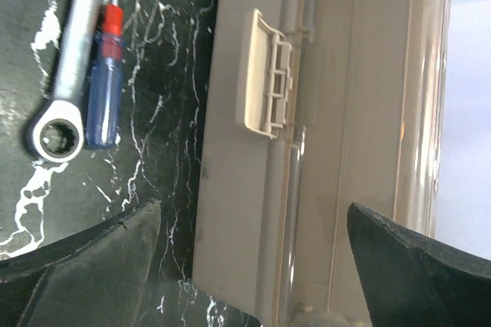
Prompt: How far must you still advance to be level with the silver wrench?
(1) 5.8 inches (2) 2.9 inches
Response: 2

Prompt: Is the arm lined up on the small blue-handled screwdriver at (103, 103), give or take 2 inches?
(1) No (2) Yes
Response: 1

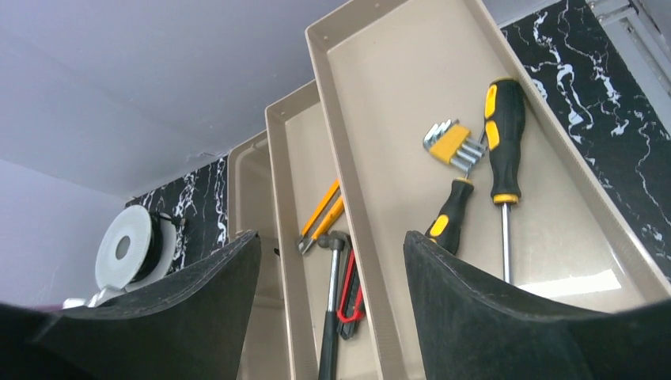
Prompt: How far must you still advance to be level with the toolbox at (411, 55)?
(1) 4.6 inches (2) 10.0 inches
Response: 2

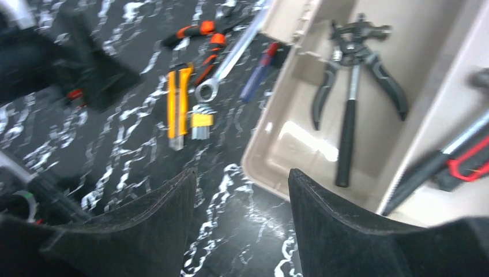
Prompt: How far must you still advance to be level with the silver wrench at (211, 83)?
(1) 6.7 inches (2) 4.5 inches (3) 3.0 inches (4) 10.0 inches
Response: 4

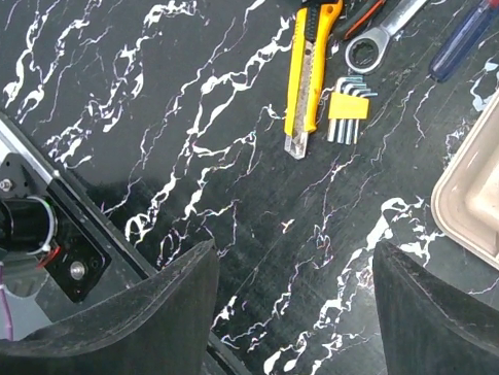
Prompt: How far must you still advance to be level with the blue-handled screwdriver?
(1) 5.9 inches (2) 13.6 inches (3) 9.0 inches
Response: 3

